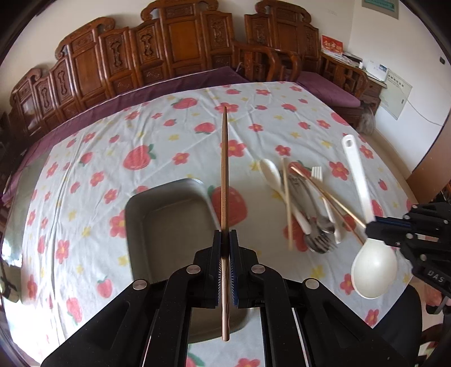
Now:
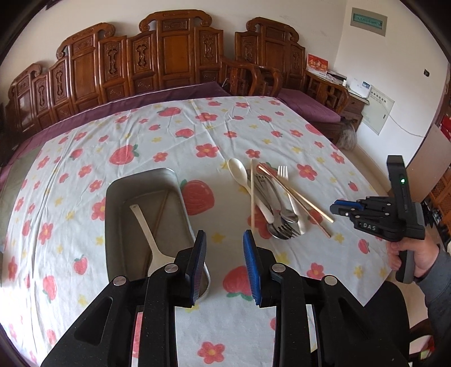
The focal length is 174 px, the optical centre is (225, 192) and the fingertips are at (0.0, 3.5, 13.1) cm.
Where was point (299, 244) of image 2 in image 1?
[334, 256]
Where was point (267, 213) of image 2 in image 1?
[304, 222]
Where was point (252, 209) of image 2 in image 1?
[289, 219]
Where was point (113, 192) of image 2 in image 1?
[133, 207]
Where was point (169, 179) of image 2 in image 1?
[195, 189]
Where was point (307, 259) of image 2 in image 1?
[341, 271]
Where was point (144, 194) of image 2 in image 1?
[167, 205]
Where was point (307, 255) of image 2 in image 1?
[341, 266]
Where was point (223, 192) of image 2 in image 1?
[255, 200]
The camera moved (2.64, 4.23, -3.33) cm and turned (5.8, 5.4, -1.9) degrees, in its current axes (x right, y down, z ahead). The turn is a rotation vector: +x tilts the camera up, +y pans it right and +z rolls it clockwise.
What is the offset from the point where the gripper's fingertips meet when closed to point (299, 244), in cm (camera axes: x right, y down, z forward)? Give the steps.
In image 1: (334, 256)
Lens distortion: too large to triangulate
Depth: about 26.2 cm
Right of the camera: about 12.3 cm
Down from the camera: about 8.8 cm
From the fingertips = (right, down, depth) - fingertips = (12.3, 8.8, 26.2) - (0.0, 3.5, 13.1) = (12.3, 5.3, 13.1) cm
Is that point where the fingertips would close? no
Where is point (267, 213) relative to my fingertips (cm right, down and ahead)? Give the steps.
In image 1: (304, 222)
Lens distortion: too large to triangulate
Depth: about 28.5 cm
Right of the camera: about 7.2 cm
Down from the camera: about 3.6 cm
From the fingertips = (right, down, depth) - fingertips = (7.2, 3.6, 28.5) - (0.0, 3.5, 13.1) = (7.2, 0.1, 15.4) cm
Is that point where the fingertips would close? no
